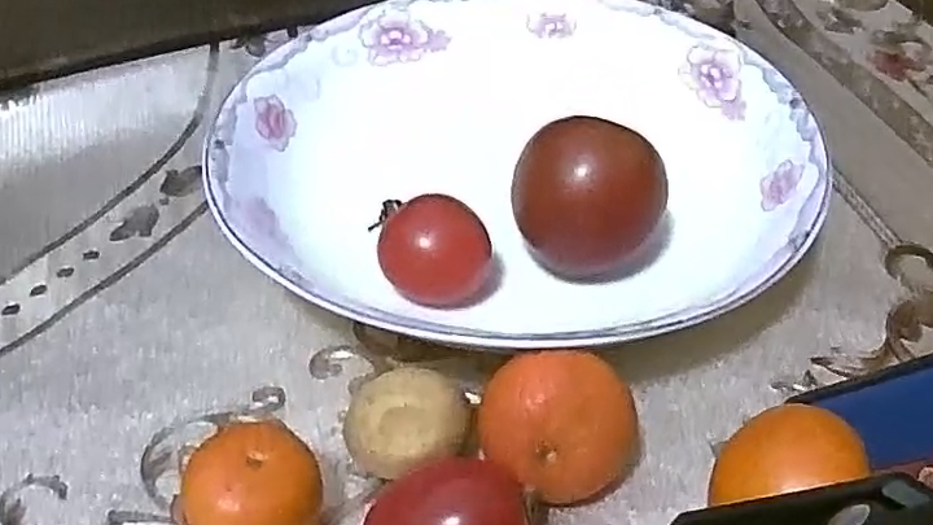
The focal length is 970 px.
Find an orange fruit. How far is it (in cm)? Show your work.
Location: (557, 418)
Edge pixels: (496, 371), (625, 471)
Apparent size = sqrt((625 - 496)^2 + (471 - 371)^2) = 163 px
Real size ≈ 3.6 cm
Distance from the camera = focal length * real size / apparent size = 970 * 3.6 / 163 = 21.4 cm
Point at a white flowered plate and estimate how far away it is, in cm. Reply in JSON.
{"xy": [406, 96], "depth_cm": 31.8}
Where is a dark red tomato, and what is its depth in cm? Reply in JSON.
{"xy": [456, 512], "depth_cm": 18.9}
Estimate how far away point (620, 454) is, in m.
0.202
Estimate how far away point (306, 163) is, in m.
0.293
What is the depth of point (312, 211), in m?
0.280
